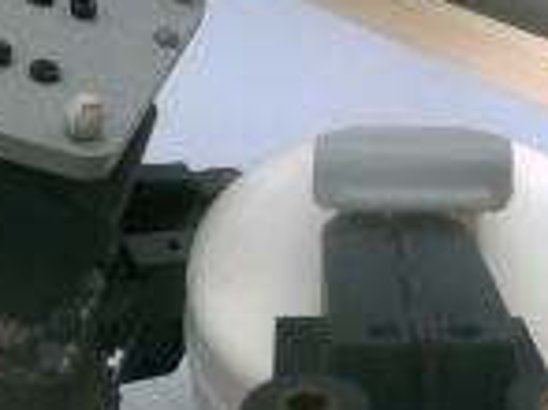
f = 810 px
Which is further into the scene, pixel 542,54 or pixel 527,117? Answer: pixel 542,54
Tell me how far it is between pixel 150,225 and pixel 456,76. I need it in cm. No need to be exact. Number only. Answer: 26
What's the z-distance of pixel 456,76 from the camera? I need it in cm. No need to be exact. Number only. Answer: 41
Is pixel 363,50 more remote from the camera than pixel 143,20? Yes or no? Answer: Yes
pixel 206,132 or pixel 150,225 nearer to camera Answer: pixel 150,225
